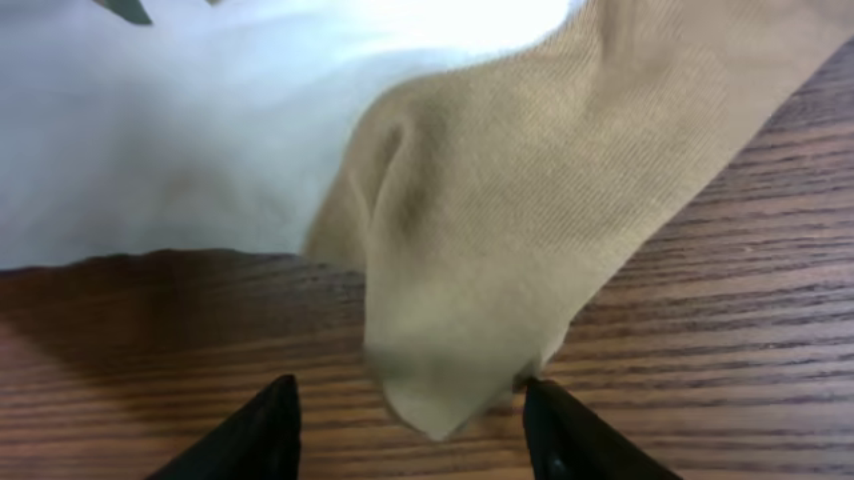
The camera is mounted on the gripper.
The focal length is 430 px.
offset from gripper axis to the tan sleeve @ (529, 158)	0.021 metres to the right, 0.050 metres up
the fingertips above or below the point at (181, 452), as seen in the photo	above
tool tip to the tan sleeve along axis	0.014 metres
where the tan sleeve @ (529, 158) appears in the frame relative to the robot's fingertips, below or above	above
